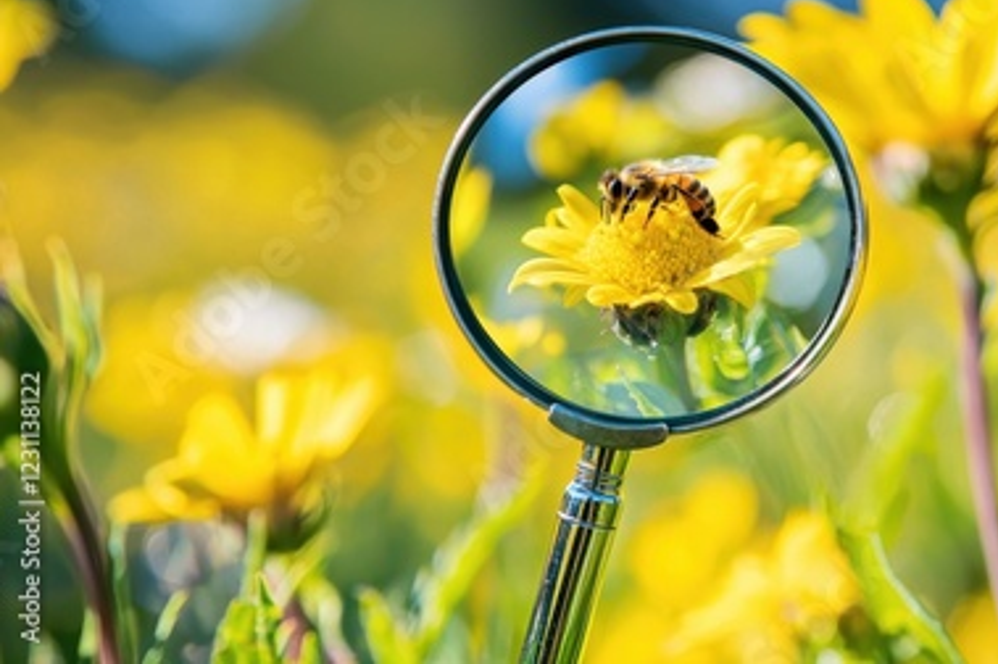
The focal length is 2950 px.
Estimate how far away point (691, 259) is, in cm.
47.1
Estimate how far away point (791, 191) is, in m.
0.475
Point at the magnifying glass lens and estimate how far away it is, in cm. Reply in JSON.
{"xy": [649, 230], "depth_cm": 47.3}
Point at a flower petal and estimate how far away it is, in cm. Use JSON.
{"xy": [994, 30], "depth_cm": 51.8}
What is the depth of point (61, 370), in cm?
52.4
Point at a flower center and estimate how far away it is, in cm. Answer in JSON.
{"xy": [651, 249], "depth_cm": 47.2}
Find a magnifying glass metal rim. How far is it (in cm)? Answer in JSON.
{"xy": [564, 407], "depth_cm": 46.2}
